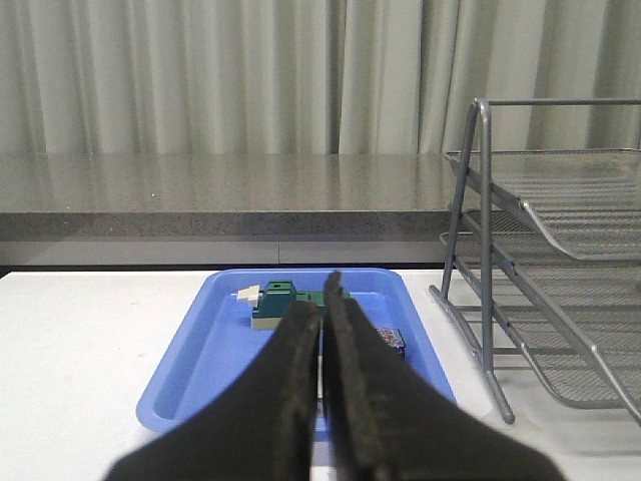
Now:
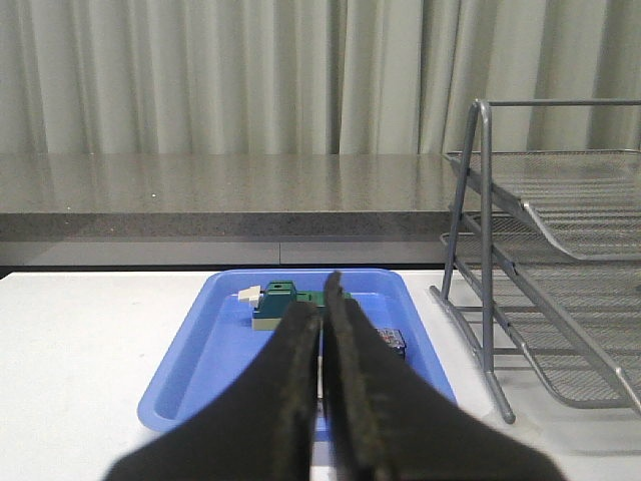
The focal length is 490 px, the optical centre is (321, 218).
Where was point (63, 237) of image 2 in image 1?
[62, 237]
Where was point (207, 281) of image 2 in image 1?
[206, 280]
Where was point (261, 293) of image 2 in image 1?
[261, 292]
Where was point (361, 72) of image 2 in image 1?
[360, 72]
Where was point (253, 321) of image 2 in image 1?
[253, 320]
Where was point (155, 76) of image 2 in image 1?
[154, 76]
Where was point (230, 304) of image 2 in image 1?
[230, 303]
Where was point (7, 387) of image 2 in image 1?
[5, 387]
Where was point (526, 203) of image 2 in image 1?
[525, 203]
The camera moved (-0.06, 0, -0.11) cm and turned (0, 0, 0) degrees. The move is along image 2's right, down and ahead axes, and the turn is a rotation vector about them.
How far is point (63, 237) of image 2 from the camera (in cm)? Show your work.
Match in image 1: (62, 237)
Lens distortion: small
Corrected for the turn = (62, 237) rotated by (0, 0, 0) degrees = (62, 237)
Shift in x = 62 - 63 = -1 px, too small to triangulate
Depth ≈ 75.6 cm
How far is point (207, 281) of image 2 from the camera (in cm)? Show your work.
Match in image 1: (206, 280)
Lens distortion: small
Corrected for the turn = (206, 280) rotated by (0, 0, 0) degrees = (206, 280)
Shift in x = 206 - 207 = -1 px, too small to triangulate
Depth ≈ 65.3 cm
